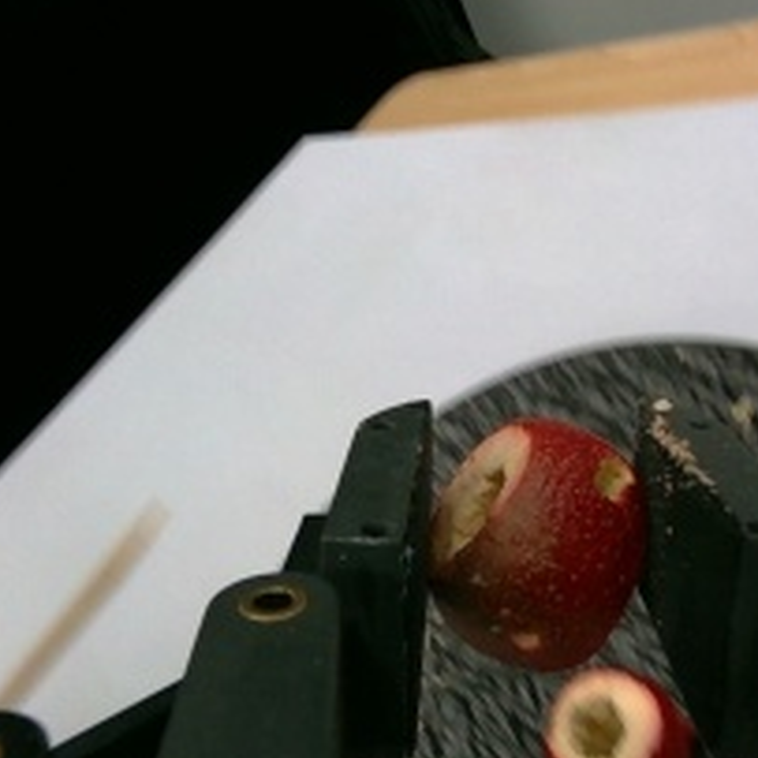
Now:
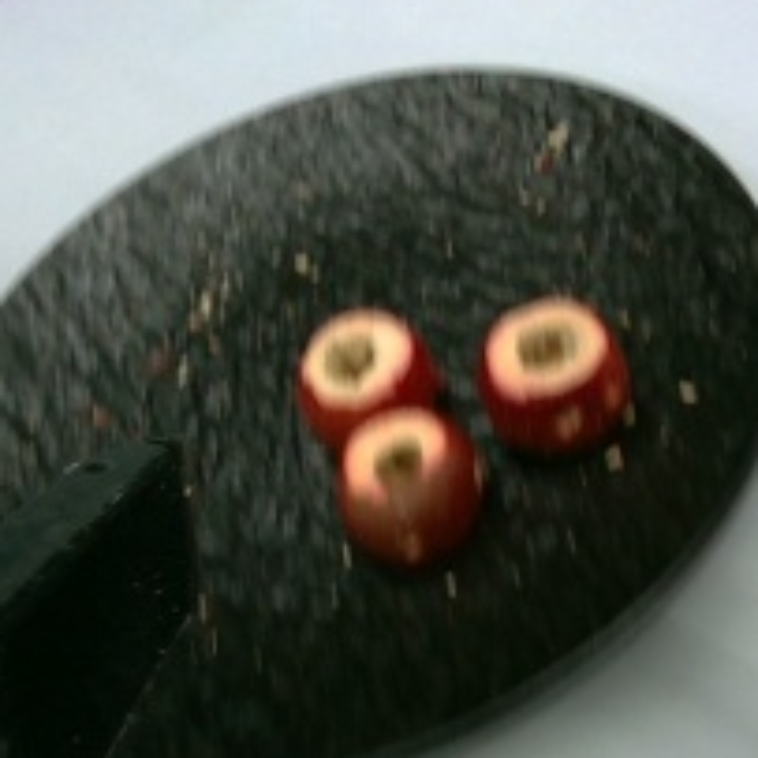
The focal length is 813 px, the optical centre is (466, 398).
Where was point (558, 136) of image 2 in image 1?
[742, 408]
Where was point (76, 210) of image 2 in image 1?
[276, 520]
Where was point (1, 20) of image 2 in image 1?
[174, 320]
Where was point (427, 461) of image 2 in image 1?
out of view
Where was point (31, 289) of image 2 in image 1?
hidden
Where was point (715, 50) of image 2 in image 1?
out of view
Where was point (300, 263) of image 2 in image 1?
hidden
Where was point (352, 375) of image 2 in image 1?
[602, 741]
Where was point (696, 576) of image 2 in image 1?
out of view
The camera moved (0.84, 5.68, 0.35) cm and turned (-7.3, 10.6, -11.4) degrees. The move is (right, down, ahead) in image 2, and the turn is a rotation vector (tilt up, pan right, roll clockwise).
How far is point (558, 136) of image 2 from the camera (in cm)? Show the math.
In image 1: (742, 408)
Lens distortion: small
Without the rotation = (742, 408) rotated by (7.3, -10.6, 11.4) degrees = (587, 344)
Disparity in y = 344 - 136 = 208 px
Pixels from centre = 344 - 398 = -54 px
Depth = (focal length × move down - pixels from centre × move ahead) / disparity = (813 × 5.68 - (-54) × 0.35) / 208 = (4617.84 - (-18.9)) / 208 = 4636.74 / 208 = 22.3 cm
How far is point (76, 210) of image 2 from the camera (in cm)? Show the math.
In image 1: (276, 520)
Lens distortion: small
Without the rotation = (276, 520) rotated by (7.3, -10.6, 11.4) degrees = (100, 363)
Disparity in y = 363 - 210 = 153 px
Pixels from centre = 363 - 398 = -35 px
Depth = (focal length × move down - pixels from centre × move ahead) / disparity = (813 × 5.68 - (-35) × 0.35) / 153 = (4617.84 - (-12.25)) / 153 = 4630.09 / 153 = 30.3 cm
